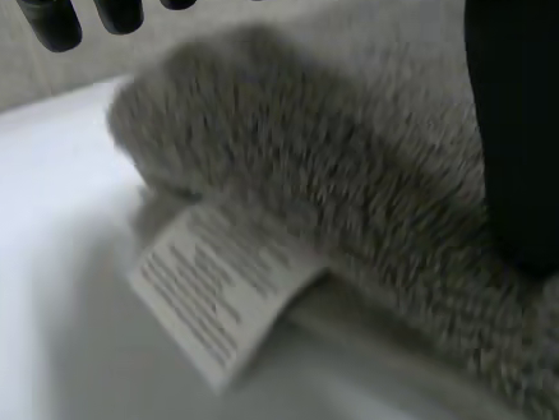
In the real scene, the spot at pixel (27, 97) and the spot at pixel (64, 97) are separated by 0.041 meters, point to point.
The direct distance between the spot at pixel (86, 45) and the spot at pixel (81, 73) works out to 0.034 meters.
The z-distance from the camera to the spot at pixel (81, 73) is 0.598 meters.
